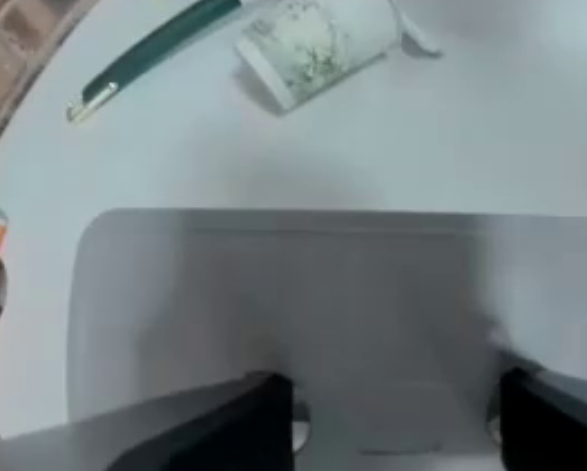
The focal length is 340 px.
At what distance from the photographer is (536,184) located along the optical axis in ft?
0.480

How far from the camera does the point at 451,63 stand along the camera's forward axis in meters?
0.177

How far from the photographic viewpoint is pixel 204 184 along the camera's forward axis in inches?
7.76

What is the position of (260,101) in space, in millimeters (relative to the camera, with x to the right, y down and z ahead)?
(-23, -81, 202)

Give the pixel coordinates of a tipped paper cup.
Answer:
(318, 43)

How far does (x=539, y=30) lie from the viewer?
0.549ft

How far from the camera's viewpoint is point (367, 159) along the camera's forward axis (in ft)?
0.575

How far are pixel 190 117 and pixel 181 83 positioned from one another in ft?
0.108

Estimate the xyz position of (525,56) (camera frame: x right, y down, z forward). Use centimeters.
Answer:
(14.4, -11.8, 16.5)

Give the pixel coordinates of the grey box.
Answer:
(371, 295)

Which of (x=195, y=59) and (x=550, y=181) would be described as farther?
(x=195, y=59)

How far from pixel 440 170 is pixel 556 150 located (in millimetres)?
72

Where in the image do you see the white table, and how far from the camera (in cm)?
[543,92], 15.7 cm

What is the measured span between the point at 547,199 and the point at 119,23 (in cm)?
36.8

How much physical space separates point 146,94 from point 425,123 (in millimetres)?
193

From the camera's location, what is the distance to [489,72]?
0.169 m

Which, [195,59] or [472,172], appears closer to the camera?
[472,172]

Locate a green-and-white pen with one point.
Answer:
[195,30]

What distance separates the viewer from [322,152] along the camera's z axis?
7.20 inches

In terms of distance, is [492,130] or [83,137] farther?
[83,137]

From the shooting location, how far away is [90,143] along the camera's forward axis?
0.771 feet
